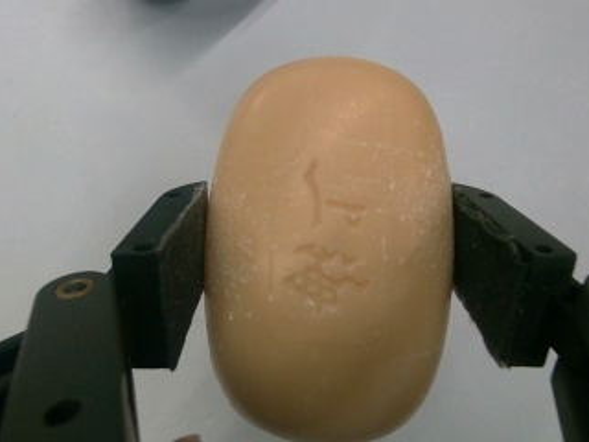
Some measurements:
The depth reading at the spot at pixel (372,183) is 7.8 centimetres.
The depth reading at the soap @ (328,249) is 7.5 centimetres.
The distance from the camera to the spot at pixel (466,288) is 8.8 centimetres.
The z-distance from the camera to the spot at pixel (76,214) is 19.3 centimetres.
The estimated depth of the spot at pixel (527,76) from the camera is 20.0 centimetres.
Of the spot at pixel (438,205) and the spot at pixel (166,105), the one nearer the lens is the spot at pixel (438,205).
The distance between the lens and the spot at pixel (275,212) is 7.8 centimetres.
